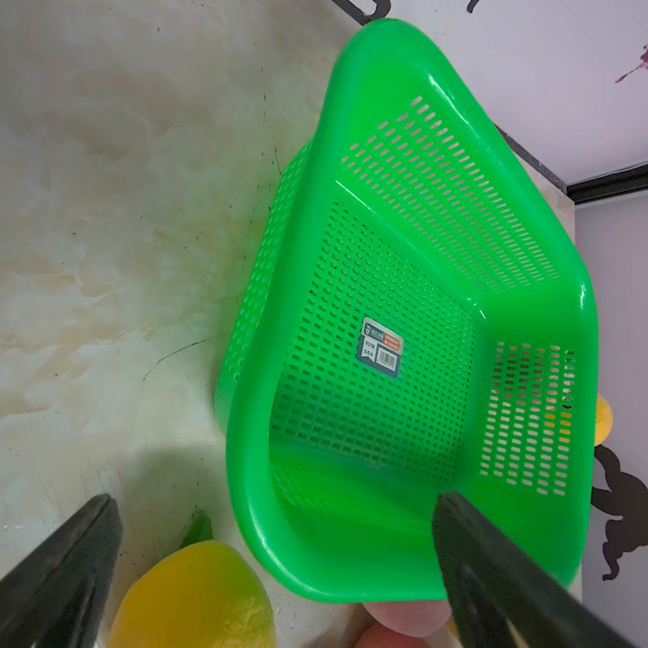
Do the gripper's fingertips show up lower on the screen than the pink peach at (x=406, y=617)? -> No.
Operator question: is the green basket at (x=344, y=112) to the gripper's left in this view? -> No.
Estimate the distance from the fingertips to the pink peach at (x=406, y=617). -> Approximately 215 millimeters.
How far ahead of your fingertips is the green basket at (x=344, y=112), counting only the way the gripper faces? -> Approximately 115 millimeters.
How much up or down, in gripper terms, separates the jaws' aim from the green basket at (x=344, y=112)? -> 89 millimeters up.
